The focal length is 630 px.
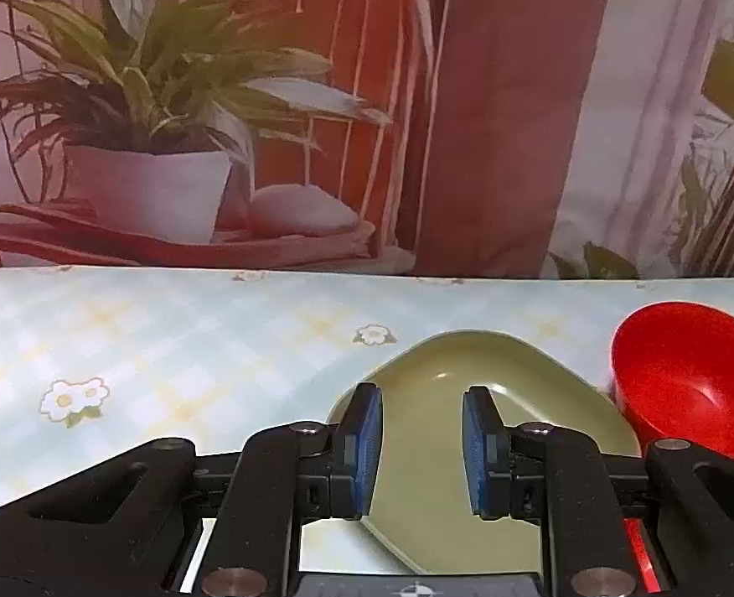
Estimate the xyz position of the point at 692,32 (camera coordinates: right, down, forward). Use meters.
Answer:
(0.220, -0.179, 0.356)

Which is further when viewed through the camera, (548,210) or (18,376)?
(548,210)

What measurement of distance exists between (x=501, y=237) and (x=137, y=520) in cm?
44.4

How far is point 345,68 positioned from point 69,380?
0.266 meters

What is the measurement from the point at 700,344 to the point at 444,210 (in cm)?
21.9

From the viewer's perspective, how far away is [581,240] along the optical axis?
485mm

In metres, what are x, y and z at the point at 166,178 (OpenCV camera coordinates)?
(-0.152, -0.088, 0.449)

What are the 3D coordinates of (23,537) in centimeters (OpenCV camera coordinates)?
(-4.3, 3.0, 6.6)

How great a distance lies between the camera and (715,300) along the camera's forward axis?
421mm

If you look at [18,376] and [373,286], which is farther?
[373,286]

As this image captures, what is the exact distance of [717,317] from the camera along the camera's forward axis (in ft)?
1.082

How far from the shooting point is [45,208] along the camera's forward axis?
0.483m

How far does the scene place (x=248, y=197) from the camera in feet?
1.522

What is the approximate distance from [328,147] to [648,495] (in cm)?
38.4

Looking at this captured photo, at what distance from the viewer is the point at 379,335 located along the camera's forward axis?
390 mm

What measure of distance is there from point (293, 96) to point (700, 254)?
1.189ft

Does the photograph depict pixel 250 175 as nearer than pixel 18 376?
No

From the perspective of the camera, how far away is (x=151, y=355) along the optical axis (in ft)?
1.214

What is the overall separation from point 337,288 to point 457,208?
117 millimetres

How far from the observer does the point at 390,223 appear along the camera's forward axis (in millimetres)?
485

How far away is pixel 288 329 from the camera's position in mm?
391
